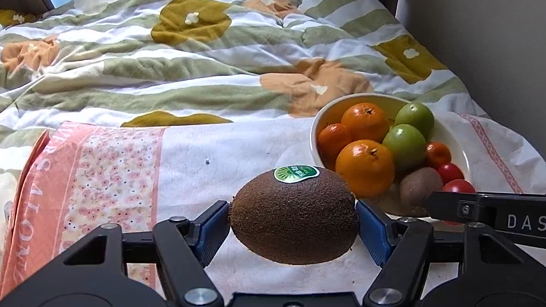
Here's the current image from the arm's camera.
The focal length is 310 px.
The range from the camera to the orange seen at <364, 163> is 29.9 cm.
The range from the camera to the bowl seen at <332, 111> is 38.4 cm.
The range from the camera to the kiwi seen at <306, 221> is 12.8 cm.
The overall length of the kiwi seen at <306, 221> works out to 5.7 cm.
